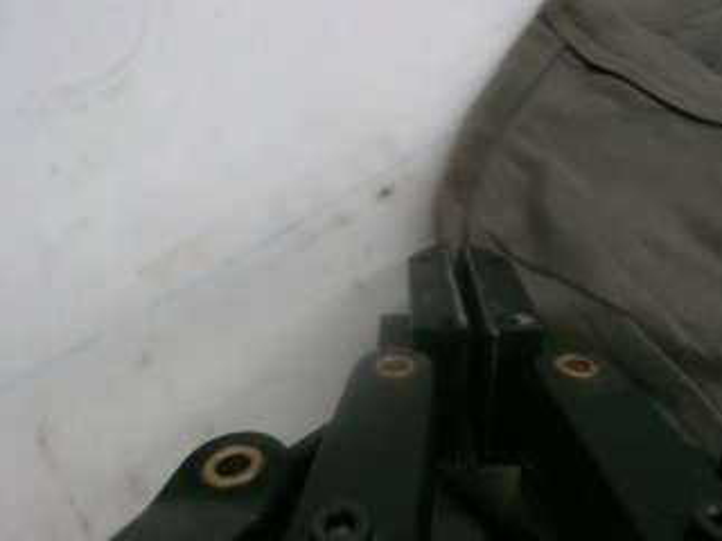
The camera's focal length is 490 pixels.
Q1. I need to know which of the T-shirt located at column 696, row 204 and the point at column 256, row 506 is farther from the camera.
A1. The T-shirt located at column 696, row 204 sits farther back.

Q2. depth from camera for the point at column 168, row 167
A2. It's roughly 12.3 cm from the lens.

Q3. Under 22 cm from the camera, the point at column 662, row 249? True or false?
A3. true

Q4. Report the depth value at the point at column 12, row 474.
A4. Close to 9.8 cm.

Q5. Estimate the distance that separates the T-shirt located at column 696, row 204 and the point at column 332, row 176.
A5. About 8.9 cm.

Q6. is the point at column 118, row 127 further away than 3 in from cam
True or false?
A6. true

